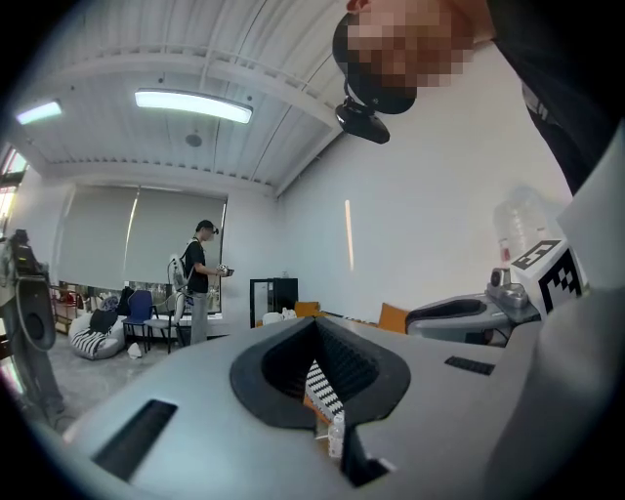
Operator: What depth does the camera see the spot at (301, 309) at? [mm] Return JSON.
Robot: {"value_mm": 1844}
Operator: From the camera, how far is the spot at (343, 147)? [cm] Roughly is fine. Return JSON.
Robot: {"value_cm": 169}
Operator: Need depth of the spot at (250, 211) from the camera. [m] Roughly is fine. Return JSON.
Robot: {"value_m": 2.84}
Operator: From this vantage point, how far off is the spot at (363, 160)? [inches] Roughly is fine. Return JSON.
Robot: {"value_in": 56}
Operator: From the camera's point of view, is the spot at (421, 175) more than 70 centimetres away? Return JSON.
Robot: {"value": true}
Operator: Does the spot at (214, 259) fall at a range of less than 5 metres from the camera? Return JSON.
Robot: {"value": true}
